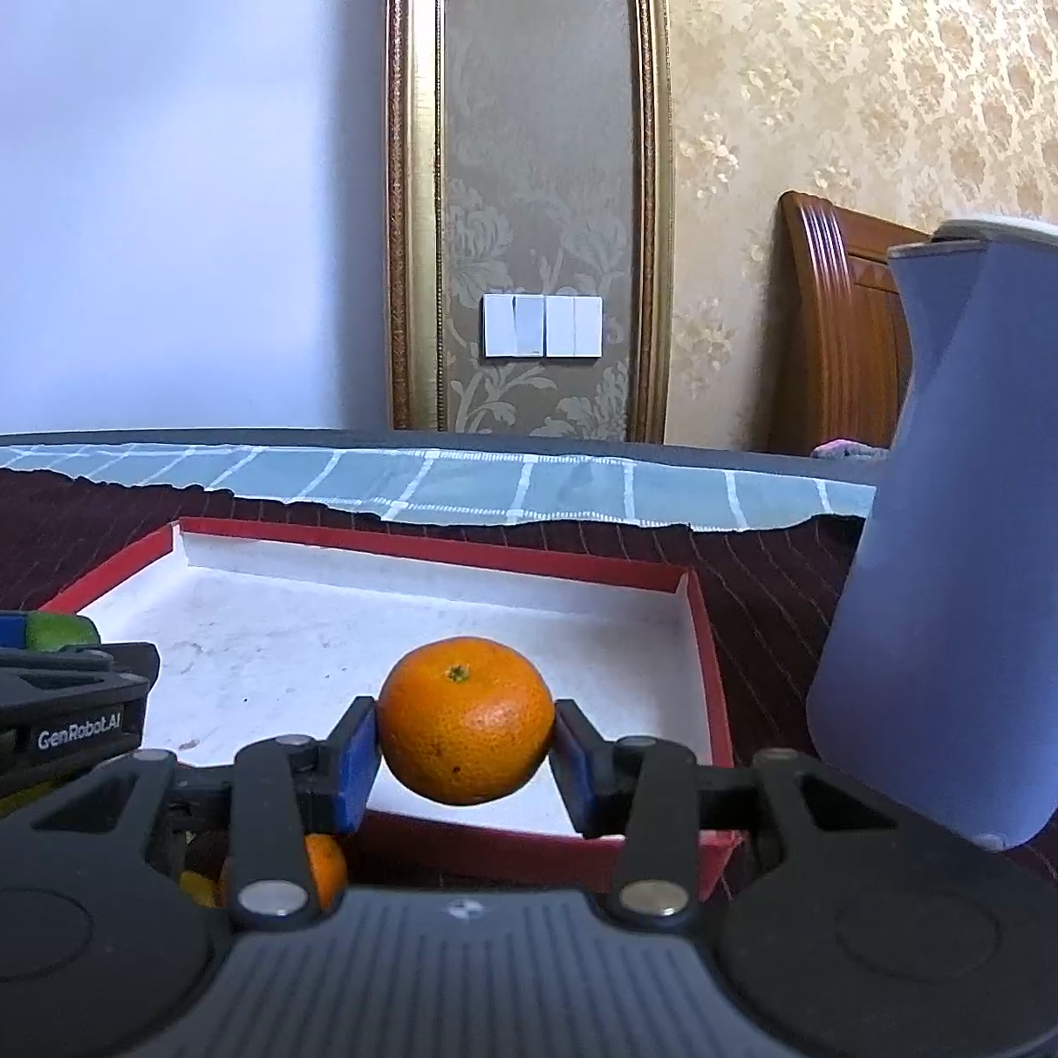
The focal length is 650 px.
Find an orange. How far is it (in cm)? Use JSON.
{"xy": [466, 731], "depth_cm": 11.9}
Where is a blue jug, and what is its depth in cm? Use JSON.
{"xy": [1009, 542], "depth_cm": 15.7}
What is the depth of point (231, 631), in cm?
33.5
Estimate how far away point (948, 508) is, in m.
0.178
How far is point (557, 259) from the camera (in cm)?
84.7
